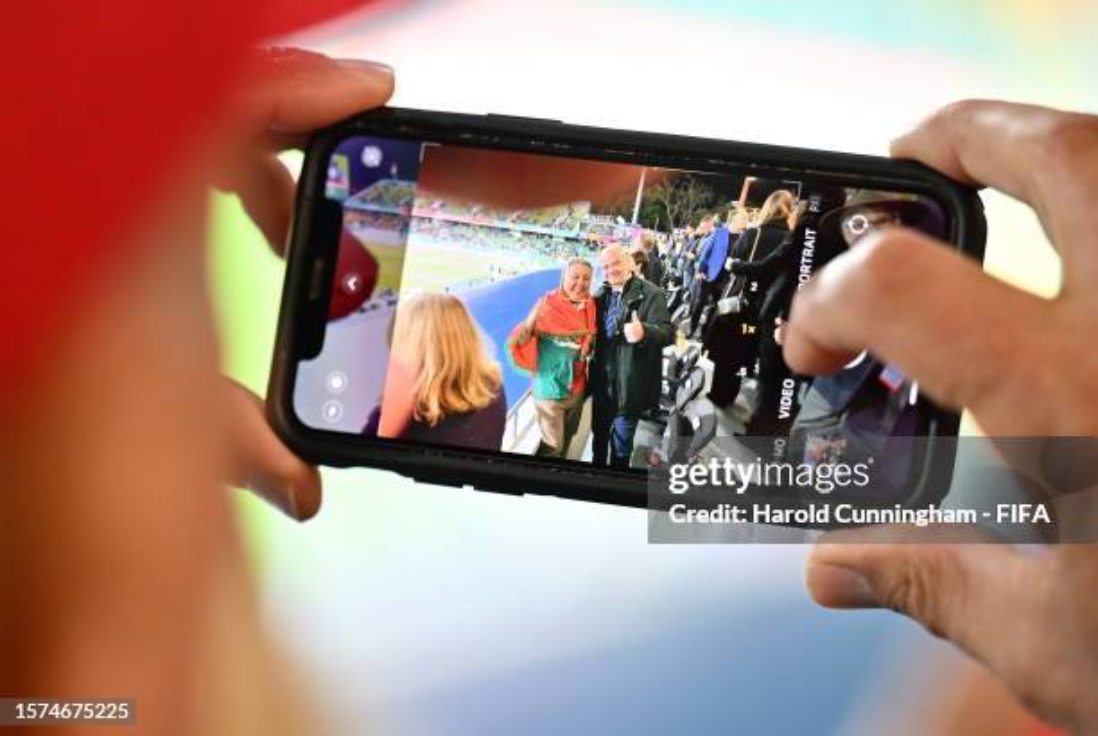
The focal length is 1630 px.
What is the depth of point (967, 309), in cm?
28.6
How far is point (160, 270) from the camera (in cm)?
42.0
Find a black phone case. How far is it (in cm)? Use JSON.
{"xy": [612, 151], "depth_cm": 35.6}
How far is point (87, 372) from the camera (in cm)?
40.1
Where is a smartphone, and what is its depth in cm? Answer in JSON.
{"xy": [585, 307], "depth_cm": 36.0}
